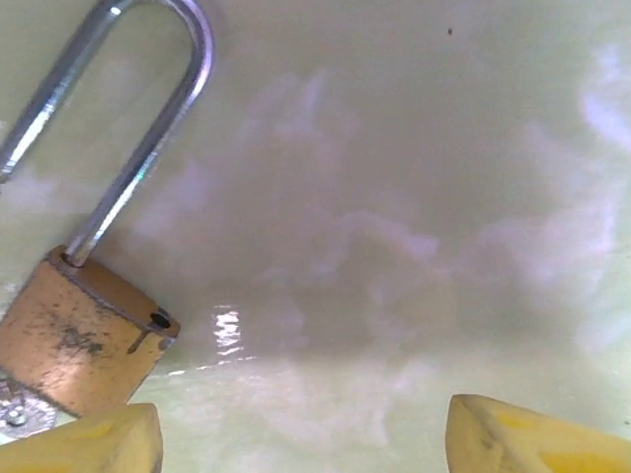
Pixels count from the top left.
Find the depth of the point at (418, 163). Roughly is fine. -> 10 centimetres
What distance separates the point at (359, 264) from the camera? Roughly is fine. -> 11 centimetres
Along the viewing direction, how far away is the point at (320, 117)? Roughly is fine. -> 10 centimetres
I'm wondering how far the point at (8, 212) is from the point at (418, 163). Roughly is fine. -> 8 centimetres
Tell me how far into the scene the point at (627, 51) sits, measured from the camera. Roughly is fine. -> 10 centimetres
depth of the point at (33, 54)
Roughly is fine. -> 9 centimetres
